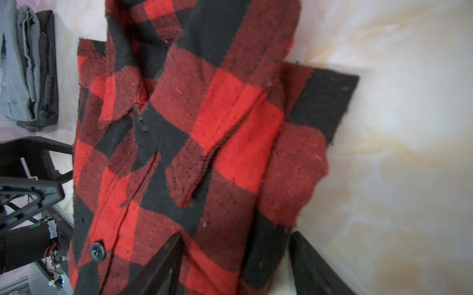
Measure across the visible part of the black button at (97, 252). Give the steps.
Physical size ~ 1.3 cm
Endpoints: (94, 242), (100, 261)
Size in pixels = sqrt((100 - 94)**2 + (261 - 242)**2) = 20 px
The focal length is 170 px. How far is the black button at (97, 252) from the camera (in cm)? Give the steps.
Depth = focal length * physical size / size in pixels = 170 * 1.3 / 20 = 11.1 cm
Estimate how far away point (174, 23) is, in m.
0.101
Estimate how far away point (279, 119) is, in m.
0.078
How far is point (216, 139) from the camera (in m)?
0.078
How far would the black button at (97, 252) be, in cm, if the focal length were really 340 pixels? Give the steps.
Depth = focal length * physical size / size in pixels = 340 * 1.3 / 20 = 22.1 cm
